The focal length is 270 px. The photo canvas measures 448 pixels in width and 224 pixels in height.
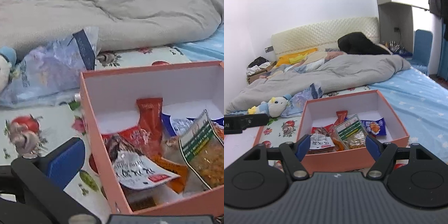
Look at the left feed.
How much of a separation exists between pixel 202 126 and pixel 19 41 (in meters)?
0.499

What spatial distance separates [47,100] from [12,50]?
168 mm

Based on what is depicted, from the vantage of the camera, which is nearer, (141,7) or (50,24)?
(50,24)

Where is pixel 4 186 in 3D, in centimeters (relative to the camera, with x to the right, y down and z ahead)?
(-4.1, 2.8, 9.3)

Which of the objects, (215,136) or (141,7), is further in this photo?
(141,7)

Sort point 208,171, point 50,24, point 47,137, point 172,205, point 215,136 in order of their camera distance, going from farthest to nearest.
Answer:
point 50,24 > point 47,137 > point 215,136 > point 208,171 > point 172,205

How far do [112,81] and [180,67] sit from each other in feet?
0.510

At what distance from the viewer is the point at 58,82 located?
0.610m

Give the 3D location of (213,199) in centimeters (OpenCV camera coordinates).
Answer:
(13.6, 12.5, 34.1)

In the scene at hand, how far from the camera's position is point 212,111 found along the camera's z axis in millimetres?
630

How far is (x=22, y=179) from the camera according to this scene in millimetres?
85

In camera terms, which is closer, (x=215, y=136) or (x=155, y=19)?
(x=215, y=136)

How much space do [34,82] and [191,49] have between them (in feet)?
1.698

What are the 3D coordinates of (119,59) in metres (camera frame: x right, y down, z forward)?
(0.020, -0.149, 0.762)

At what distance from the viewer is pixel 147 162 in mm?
476

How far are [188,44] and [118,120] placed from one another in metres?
0.441

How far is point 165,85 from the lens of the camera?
1.945ft

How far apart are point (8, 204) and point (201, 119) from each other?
1.424 feet

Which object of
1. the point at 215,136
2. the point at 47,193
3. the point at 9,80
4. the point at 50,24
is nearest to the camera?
the point at 47,193

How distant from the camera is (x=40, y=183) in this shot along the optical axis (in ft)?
0.274

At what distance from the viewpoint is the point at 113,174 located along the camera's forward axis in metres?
0.345

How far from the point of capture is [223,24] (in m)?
1.038

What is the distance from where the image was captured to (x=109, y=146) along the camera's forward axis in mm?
491
